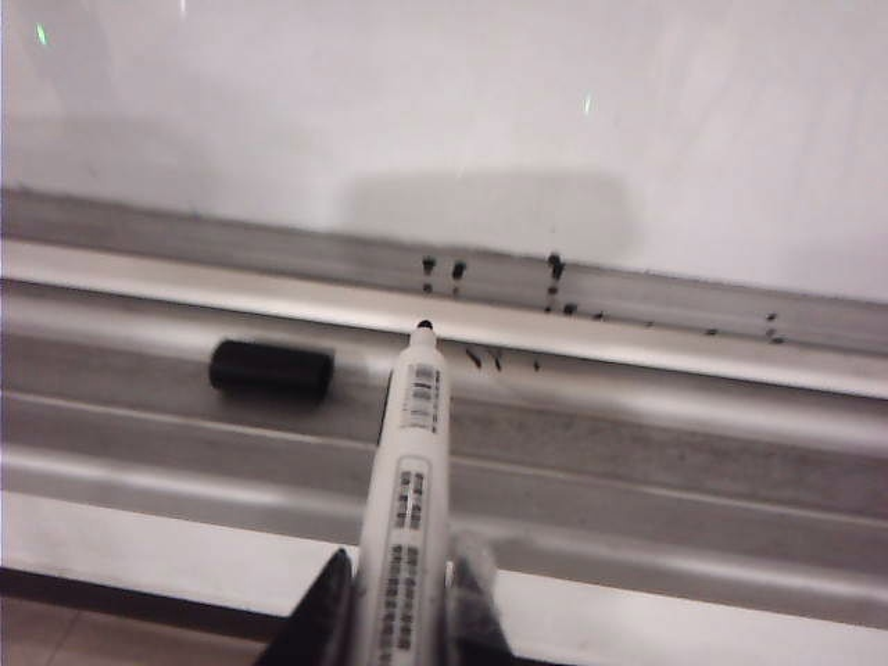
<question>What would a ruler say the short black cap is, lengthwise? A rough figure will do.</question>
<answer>roughly 4cm</answer>
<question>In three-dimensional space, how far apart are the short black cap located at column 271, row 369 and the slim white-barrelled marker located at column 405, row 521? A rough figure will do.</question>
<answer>roughly 9cm</answer>
